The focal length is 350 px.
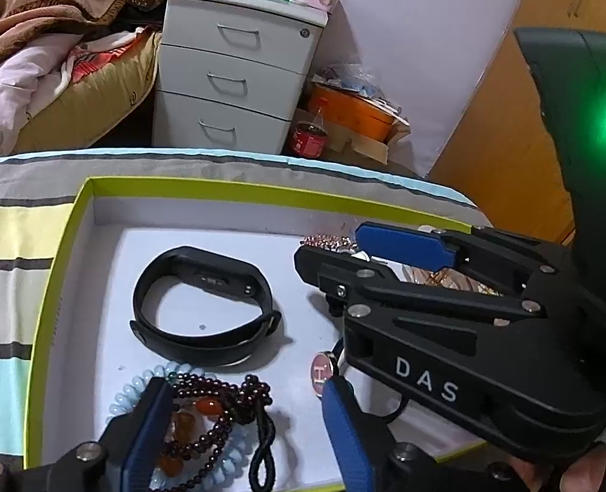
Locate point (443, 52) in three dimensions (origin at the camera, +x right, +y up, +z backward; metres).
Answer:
(0.560, 0.749, -1.098)

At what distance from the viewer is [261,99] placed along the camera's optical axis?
854 millimetres

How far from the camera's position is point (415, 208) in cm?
30.8

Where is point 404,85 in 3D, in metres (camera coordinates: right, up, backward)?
(0.413, 0.629, -1.213)

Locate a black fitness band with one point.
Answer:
[203, 316]

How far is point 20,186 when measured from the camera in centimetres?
17.2

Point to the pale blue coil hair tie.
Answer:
(130, 403)

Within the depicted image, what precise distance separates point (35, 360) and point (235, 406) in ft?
0.244

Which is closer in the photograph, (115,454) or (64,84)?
(115,454)

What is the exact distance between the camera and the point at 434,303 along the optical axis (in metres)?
0.102

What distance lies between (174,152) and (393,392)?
0.221m

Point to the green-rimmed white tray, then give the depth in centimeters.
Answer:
(57, 302), 11.2 centimeters

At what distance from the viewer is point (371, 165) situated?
116.0cm

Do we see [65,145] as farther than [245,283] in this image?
Yes

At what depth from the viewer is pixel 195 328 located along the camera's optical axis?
0.150 m

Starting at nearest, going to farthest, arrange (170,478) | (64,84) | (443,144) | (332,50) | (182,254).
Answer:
(170,478) → (182,254) → (64,84) → (332,50) → (443,144)

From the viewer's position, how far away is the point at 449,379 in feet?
0.247

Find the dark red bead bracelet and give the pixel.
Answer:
(220, 414)

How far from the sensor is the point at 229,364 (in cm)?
13.9

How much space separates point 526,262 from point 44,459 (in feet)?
0.660

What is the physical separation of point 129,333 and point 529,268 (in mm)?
177
